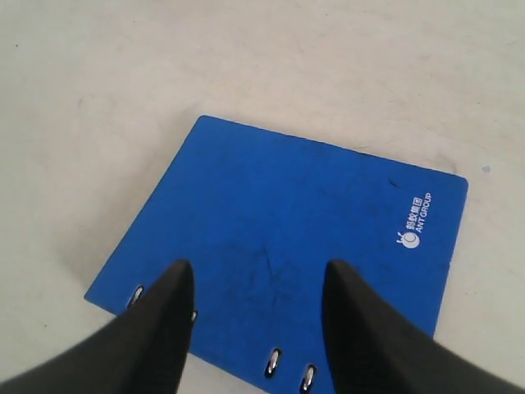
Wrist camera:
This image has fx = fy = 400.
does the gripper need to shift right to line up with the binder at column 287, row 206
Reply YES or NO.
YES.
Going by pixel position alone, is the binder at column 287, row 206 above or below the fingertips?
Above.
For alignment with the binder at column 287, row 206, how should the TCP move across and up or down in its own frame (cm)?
right by 1.9; down by 3.4
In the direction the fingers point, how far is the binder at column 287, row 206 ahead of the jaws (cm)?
13.3
